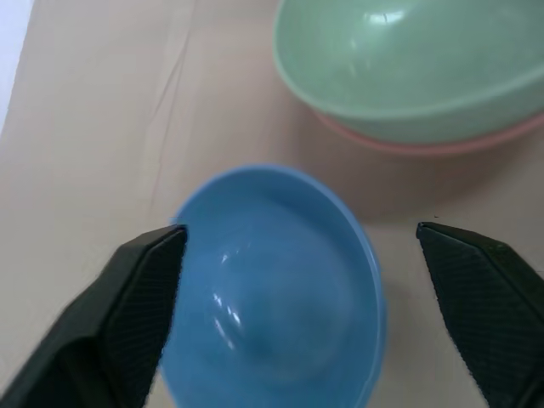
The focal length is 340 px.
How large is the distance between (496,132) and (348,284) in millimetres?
94

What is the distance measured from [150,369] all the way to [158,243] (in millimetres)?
28

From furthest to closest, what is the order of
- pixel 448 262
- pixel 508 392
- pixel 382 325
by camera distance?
pixel 382 325, pixel 448 262, pixel 508 392

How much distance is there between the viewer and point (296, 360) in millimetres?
172

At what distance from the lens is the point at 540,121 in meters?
0.133

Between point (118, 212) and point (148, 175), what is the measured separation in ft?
0.159

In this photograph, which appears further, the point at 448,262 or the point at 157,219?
the point at 157,219

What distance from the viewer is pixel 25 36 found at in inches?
20.64

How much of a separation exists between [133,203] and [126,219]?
16 millimetres

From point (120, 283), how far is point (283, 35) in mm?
157

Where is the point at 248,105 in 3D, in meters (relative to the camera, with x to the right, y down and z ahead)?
(-0.017, -0.072, 0.244)

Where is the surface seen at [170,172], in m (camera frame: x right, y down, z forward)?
(-0.085, -0.028, 0.281)

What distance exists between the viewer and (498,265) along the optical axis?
68 millimetres

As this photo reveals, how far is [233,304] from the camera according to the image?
0.629 feet

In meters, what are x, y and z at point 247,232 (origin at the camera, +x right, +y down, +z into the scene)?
(-0.014, 0.016, 0.194)

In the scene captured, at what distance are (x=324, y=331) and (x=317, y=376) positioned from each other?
0.021m

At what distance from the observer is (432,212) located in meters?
0.156

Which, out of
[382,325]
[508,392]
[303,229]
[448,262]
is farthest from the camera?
[303,229]

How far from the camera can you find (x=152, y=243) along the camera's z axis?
0.260 feet

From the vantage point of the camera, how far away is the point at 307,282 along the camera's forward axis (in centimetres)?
17.9

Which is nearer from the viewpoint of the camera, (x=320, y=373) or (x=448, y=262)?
(x=448, y=262)

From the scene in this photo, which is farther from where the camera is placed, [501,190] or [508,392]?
[501,190]

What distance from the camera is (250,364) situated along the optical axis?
0.594 feet
